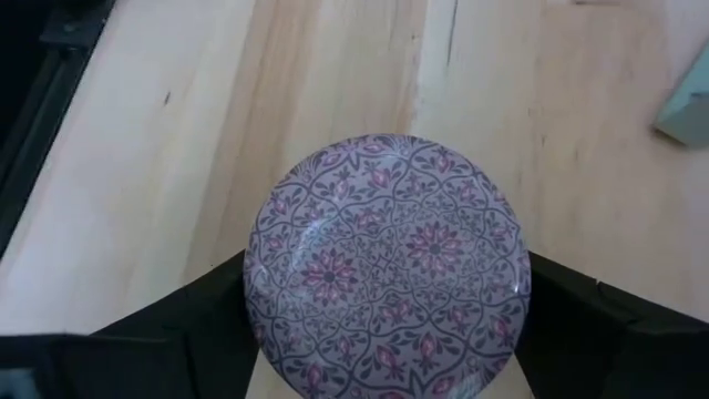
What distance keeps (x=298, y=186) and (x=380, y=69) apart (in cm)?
7.7

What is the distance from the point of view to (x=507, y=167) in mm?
123

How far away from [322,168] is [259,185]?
0.055 metres

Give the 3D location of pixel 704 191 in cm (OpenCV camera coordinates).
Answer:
(11.3, -0.1, 11.4)

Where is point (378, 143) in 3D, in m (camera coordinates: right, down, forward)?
(0.006, -0.012, 0.082)

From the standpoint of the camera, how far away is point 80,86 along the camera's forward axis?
150 mm

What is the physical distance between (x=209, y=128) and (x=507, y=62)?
4.53 inches

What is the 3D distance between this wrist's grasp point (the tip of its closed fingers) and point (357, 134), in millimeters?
48

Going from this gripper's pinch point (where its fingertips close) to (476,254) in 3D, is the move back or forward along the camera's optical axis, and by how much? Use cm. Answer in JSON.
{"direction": "back", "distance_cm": 3.4}

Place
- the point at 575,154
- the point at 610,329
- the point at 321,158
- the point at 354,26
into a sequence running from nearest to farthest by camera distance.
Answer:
the point at 610,329 → the point at 321,158 → the point at 575,154 → the point at 354,26

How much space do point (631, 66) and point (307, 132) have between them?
120mm

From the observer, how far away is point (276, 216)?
0.080 meters

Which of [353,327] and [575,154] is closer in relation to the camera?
[353,327]

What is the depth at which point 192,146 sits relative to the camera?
0.136 meters

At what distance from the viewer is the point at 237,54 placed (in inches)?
5.77

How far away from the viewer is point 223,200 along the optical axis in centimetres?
12.9

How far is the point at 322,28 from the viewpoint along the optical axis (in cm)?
14.7

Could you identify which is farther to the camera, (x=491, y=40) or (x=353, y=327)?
(x=491, y=40)

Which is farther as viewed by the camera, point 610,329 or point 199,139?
point 199,139

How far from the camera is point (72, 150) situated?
141 mm

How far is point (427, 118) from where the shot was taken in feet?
0.429

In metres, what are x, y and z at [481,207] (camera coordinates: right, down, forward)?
(0.028, 0.002, 0.077)

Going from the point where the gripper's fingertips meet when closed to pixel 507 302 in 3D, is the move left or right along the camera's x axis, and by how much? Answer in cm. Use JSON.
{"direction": "right", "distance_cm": 2.1}

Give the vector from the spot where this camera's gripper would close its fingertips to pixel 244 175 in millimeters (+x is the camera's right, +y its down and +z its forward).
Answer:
(-50, -26, 22)

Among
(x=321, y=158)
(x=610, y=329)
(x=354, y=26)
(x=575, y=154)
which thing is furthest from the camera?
(x=354, y=26)

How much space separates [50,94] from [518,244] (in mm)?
185

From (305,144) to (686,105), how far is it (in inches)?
4.87
